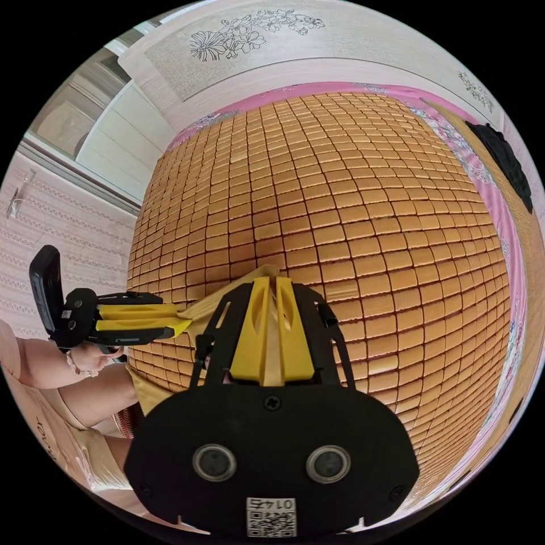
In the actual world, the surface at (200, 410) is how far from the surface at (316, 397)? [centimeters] 4.1 centimeters.
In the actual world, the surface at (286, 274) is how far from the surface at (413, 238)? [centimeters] 18.6 centimeters.
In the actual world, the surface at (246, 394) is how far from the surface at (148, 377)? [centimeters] 37.8 centimeters.
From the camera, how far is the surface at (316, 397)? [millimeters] 45 millimeters.
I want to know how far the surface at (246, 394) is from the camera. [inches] 1.8 inches.
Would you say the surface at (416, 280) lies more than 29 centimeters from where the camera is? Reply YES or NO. NO.
